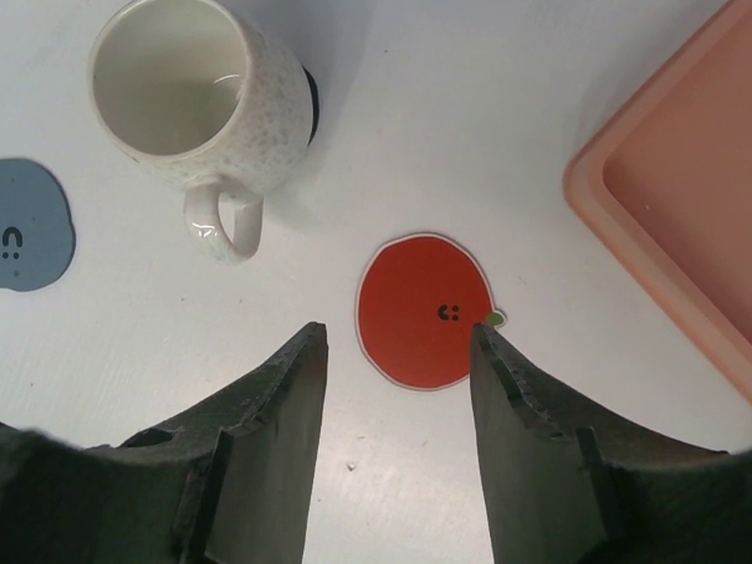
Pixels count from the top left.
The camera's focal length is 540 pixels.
How far ahead, along the approach direction, is the red coaster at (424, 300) from the gripper fingers (m)?
0.099m

Going 0.077m along the direction the fingers point: short of the cream mug still? Answer yes or no.
yes

For alignment with the red coaster, what lateral step should the arm take (m)?
right: 0.013m

which way to nudge the arm for the cream mug, left or right
left

